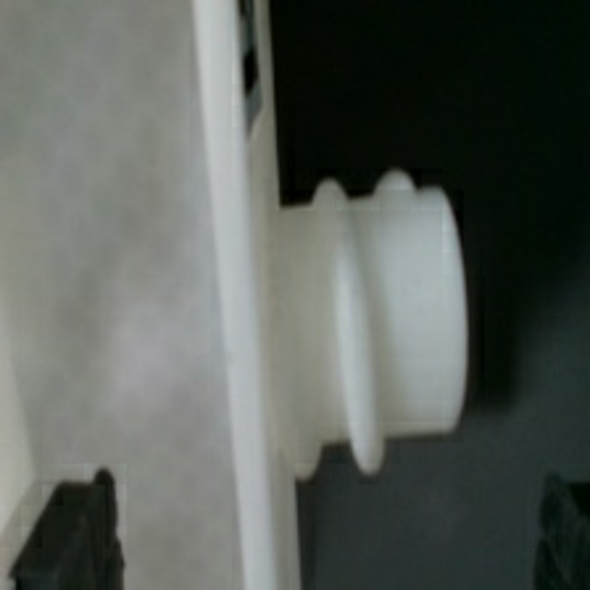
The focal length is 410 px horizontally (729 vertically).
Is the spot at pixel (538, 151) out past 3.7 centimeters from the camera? Yes.
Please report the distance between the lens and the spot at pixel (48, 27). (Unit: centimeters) About 8.2 centimeters.
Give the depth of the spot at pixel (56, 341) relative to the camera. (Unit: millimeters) About 95 millimeters.
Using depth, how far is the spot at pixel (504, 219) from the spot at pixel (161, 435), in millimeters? About 82 millimeters.
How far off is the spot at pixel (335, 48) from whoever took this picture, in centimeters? About 8.3 centimeters.
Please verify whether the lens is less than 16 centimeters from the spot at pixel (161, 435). Yes.
